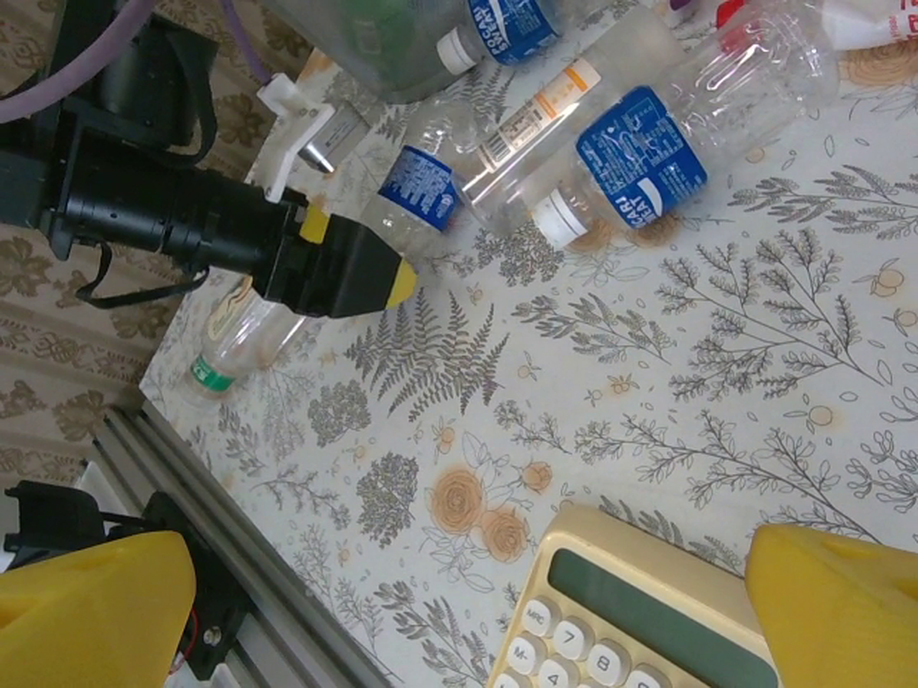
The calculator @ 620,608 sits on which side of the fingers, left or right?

right

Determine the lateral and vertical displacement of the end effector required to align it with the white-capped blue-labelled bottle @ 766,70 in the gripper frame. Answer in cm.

17.1 cm to the right, 7.9 cm up

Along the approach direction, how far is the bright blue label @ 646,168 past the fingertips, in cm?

22.4 cm

